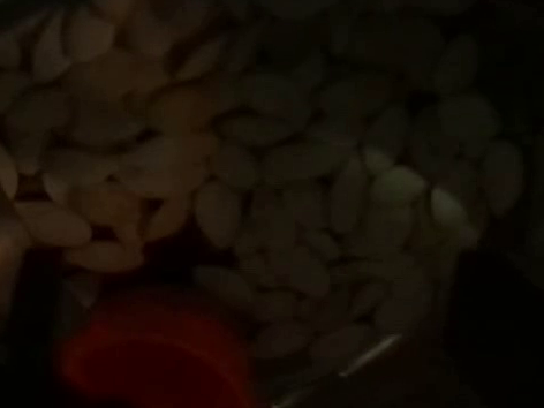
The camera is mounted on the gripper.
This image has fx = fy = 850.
Locate an orange cup and estimate the distance from the camera (metres). Answer in JSON. -> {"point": [159, 362], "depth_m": 0.213}
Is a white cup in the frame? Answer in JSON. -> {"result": false}
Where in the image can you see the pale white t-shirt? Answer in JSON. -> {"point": null}
